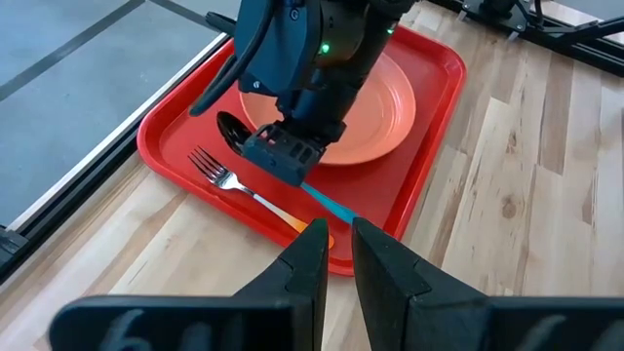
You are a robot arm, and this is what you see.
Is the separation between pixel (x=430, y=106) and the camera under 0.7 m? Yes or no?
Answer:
Yes
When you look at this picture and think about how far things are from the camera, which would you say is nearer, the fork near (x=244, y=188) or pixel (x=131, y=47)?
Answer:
The fork near (x=244, y=188) is nearer the lens.
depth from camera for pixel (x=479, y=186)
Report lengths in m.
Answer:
Depth: 0.445 m.
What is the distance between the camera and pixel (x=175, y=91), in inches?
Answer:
I'd estimate 17.1 in.
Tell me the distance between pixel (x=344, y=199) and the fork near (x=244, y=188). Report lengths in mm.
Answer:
Estimated: 128 mm.
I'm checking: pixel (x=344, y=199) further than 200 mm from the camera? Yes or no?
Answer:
Yes
